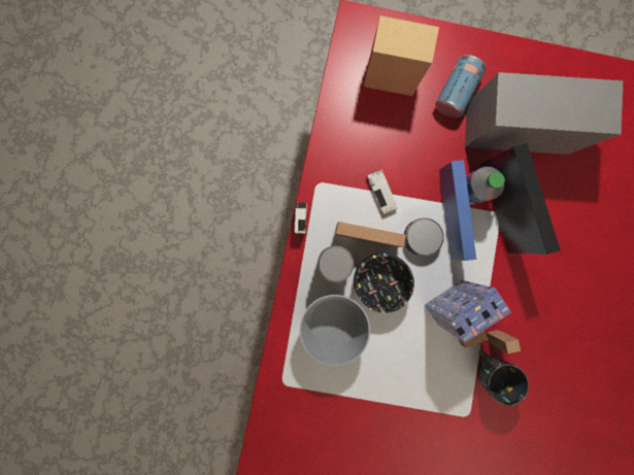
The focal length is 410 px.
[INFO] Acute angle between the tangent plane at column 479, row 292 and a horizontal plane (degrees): 89
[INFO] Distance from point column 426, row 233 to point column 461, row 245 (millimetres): 82
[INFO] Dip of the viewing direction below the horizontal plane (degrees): 89
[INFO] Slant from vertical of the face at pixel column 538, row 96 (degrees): 90
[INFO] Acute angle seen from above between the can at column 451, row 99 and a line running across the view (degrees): 63
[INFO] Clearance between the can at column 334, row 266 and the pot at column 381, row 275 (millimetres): 14
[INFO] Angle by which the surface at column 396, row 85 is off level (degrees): 90
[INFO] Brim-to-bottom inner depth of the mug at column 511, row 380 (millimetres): 74
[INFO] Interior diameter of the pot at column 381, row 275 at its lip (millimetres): 116
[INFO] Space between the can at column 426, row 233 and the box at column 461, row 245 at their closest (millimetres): 17
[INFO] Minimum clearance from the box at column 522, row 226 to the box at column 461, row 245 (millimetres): 70
